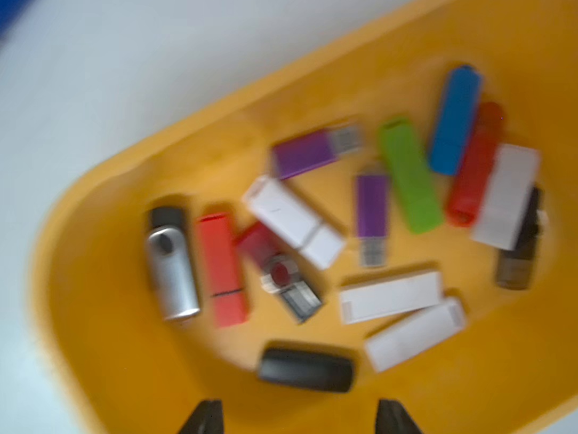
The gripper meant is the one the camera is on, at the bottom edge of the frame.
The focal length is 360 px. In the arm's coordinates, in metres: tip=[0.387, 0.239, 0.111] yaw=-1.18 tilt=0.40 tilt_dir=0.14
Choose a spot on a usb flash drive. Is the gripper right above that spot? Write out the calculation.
Usb flash drive: pixel (315, 149)
Spot straight below the gripper: (271, 302)
Gap right in the picture ≈ 0.020 m
Gap up in the picture ≈ 0.075 m
Picture right, in the arm's axes = (cos(yaw), sin(yaw)) = (cos(-1.18), sin(-1.18)) = (0.381, -0.925)
Picture up, in the arm's axes = (-sin(yaw), cos(yaw)) = (0.925, 0.381)
Move = gap right × picture right + gap up × picture up = 0.020 × (0.381, -0.925) + 0.075 × (0.925, 0.381) = (0.077, 0.010) m
Target = tip + move = (0.387, 0.239) + (0.077, 0.010) = (0.464, 0.249) m
Distance to move = √(0.077² + 0.010²) = 0.078 m
Lined up (within 0.02 m)? 0.078 ≥ 0.02, so no
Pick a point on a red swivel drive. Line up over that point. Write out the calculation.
Red swivel drive: pixel (479, 156)
Spot straight below the gripper: (271, 302)
Gap right in the picture ≈ 0.106 m
Gap up in the picture ≈ 0.074 m
Picture right, in the arm's axes = (cos(yaw), sin(yaw)) = (cos(-1.18), sin(-1.18)) = (0.381, -0.925)
Picture up, in the arm's axes = (-sin(yaw), cos(yaw)) = (0.925, 0.381)
Move = gap right × picture right + gap up × picture up = 0.106 × (0.381, -0.925) + 0.074 × (0.925, 0.381) = (0.109, -0.070) m
Target = tip + move = (0.387, 0.239) + (0.109, -0.070) = (0.496, 0.169) m
Distance to move = √(0.109² + (-0.070)²) = 0.130 m
Lined up already (within 0.02 m)? 0.130 ≥ 0.02, so no
